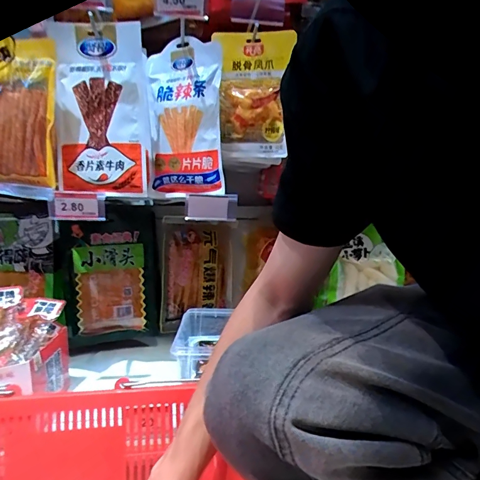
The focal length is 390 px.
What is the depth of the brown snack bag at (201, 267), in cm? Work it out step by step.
Edge pixels: (172, 216), (172, 332)
Real span ≈ 27.1 cm
Span in the image = 332 − 216 = 116 px
Depth = focal length × real span / span in the image = 390 × 27.1 / 116 = 91.1 cm
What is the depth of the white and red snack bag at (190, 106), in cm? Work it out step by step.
Edge pixels: (179, 37), (183, 196)
Real span ≈ 26.7 cm
Span in the image = √((183 − 179)² + (196 − 37)²) = 159 px
Depth = focal length × real span / span in the image = 390 × 26.7 / 159 = 65.5 cm
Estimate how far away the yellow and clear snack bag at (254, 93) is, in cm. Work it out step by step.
Edge pixels: (263, 32), (264, 156)
Real span ≈ 20.5 cm
Span in the image = √((264 − 263)² + (156 − 32)²) = 124 px
Depth = focal length × real span / span in the image = 390 × 20.5 / 124 = 64.5 cm
